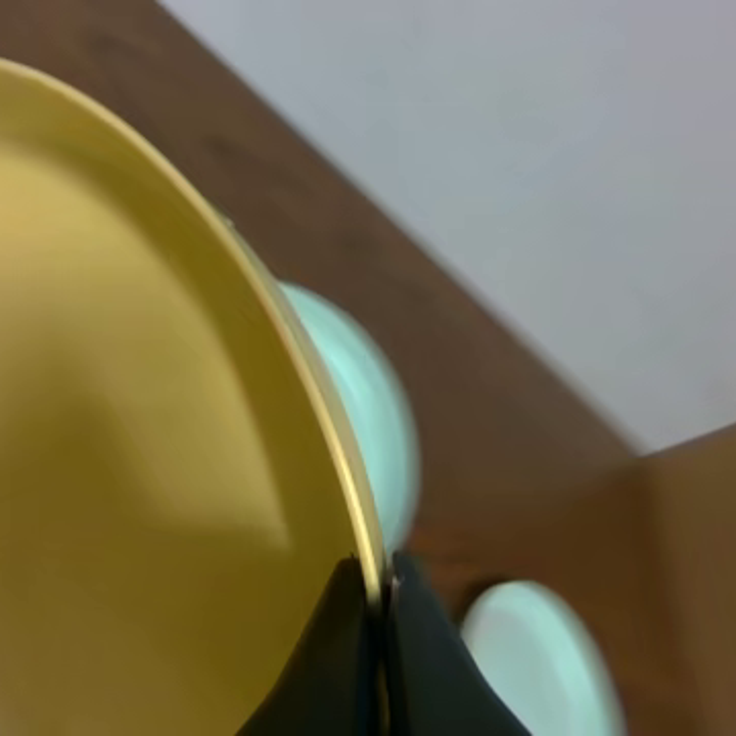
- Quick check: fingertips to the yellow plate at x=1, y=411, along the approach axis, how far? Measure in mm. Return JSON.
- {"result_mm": 54}
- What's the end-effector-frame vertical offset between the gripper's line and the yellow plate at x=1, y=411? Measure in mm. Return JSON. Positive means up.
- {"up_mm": 2}
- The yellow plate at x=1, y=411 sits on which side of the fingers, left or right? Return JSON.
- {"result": "left"}
